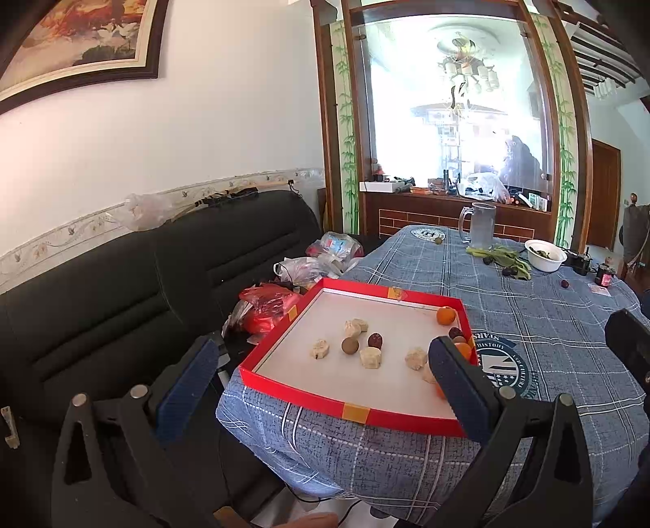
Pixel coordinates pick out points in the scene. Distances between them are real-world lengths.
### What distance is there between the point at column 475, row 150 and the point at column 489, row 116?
0.25 meters

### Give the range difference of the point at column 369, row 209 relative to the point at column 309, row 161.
-0.24 meters

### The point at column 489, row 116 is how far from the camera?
1.01 meters

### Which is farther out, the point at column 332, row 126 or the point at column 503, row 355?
The point at column 332, row 126

